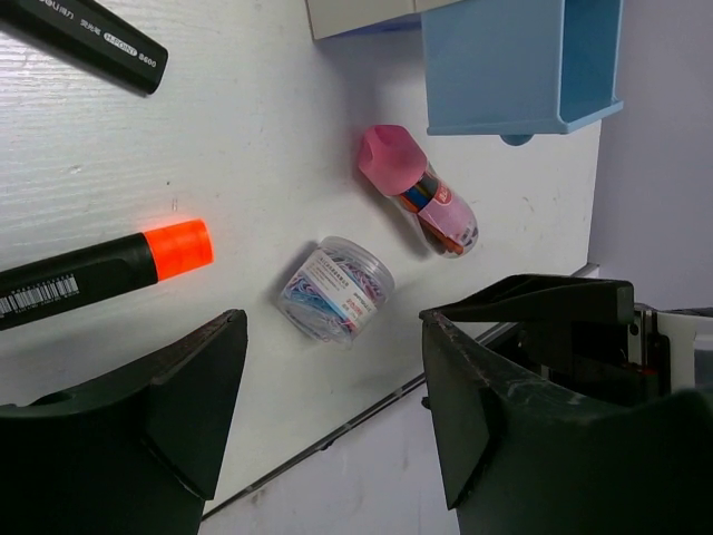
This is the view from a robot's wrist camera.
Teleop check — nudging the hand 6 cm forward, would it still be short of the orange-capped highlighter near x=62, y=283?
A) No
B) Yes
-> A)
How far to the side of the end effector does the pink oblong gadget near x=394, y=164 lie?
A) left by 3.6 cm
B) right by 3.6 cm
-> B)
Sideways distance, fingertips to the orange-capped highlighter?
A) right by 12.3 cm
B) left by 12.3 cm
-> B)
How far forward until the jaws are level with the pink oblong gadget near x=394, y=164?
A) 7.9 cm
B) 16.6 cm
C) 1.8 cm
D) 3.8 cm
-> B)
